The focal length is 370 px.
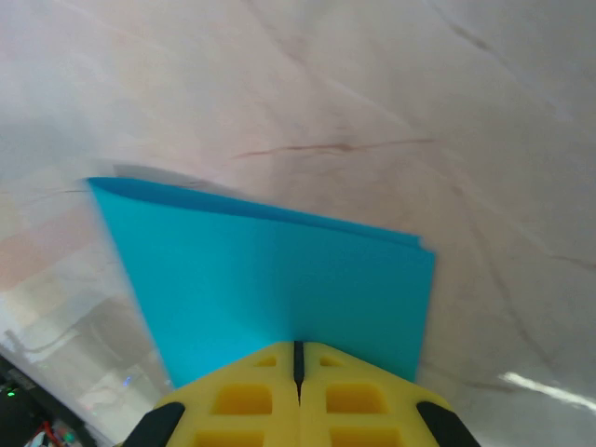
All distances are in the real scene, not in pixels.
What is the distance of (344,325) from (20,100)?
0.116 m

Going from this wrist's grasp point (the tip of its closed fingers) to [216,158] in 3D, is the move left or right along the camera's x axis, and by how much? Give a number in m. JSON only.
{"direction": "left", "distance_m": 0.018}

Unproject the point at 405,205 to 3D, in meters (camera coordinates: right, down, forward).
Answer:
(0.018, -0.003, 0.060)

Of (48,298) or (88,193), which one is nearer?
(88,193)

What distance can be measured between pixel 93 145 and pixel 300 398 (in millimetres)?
86

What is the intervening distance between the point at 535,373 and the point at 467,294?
0.73 inches

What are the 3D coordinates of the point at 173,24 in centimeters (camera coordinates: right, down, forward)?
(-2.2, -3.7, 6.7)

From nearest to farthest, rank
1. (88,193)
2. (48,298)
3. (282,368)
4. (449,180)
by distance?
(449,180)
(282,368)
(88,193)
(48,298)

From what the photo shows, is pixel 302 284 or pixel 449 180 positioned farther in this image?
pixel 302 284

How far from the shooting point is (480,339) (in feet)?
0.214

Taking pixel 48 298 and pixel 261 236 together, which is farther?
pixel 48 298

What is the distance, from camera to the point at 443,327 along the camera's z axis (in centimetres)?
6.8

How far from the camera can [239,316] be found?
3.87 inches

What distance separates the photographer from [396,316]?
0.072m

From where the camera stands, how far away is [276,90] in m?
0.062

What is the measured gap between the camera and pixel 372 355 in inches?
3.17

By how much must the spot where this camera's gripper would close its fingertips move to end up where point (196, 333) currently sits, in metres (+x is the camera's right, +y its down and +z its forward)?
(-0.032, 0.000, 0.024)

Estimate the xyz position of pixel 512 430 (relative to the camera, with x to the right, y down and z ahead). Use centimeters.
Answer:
(4.3, 4.1, 7.2)

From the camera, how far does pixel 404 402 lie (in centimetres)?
6.2

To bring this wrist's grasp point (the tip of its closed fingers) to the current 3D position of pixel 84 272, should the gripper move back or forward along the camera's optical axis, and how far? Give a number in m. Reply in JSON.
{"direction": "forward", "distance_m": 0.059}

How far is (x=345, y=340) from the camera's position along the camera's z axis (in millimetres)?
82

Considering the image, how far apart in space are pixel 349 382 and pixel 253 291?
0.032 m

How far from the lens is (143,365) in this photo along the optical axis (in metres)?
0.171

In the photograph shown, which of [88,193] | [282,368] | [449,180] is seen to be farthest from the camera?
[88,193]

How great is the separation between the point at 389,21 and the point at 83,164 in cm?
9.7

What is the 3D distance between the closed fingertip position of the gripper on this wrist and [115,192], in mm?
68

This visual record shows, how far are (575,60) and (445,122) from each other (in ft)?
0.050
